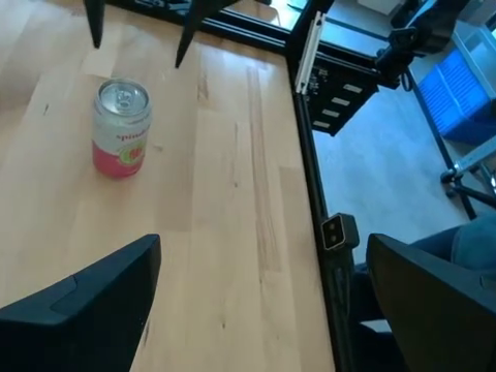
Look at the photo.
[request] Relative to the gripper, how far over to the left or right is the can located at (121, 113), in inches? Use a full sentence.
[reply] The lateral move that lines the hand up with the can located at (121, 113) is 4.9 inches left.
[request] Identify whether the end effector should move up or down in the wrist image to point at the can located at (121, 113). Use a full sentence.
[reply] From the wrist cam's viewpoint, getting the tool on the can located at (121, 113) means going up.
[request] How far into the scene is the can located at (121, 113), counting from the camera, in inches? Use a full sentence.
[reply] The distance between the lens and the can located at (121, 113) is 13.7 inches.
